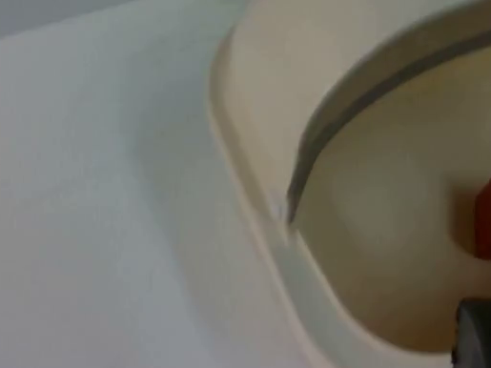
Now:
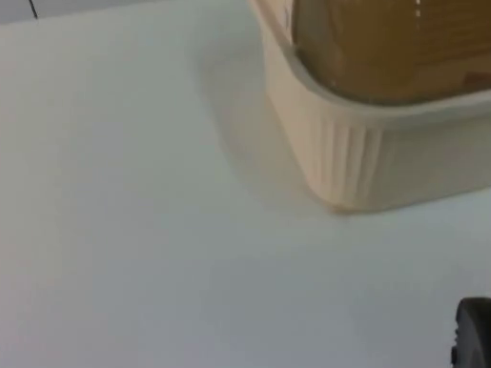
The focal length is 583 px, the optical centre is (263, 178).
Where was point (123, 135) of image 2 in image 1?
[44, 299]
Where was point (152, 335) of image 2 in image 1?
out of view
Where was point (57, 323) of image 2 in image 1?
out of view
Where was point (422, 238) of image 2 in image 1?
out of view
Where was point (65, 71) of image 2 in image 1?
out of view
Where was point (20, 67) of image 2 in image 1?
out of view
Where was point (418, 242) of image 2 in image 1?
out of view
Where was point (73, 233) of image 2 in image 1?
out of view
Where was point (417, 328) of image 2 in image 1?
out of view
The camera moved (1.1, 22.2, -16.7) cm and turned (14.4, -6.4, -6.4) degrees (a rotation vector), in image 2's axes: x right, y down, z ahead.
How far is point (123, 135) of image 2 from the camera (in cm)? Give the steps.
In image 1: (44, 299)
Lens distortion: small
With the camera's turn undone = (44, 299) rotated by (-14.4, 6.4, 6.4) degrees = (80, 432)
Disparity in y = 432 - 135 = 297 px
Pixels from centre = 432 - 178 = 254 px
Depth = (focal length · move down - pixels from centre · move ahead) / disparity = (583 · 22.2 - 254 · (-16.7)) / 297 = (12942.6 - (-4241.8)) / 297 = 17184.4 / 297 = 57.9 cm
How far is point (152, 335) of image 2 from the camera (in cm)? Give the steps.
In image 1: out of view, so can't triangulate
Estimated depth ≈ 43.4 cm
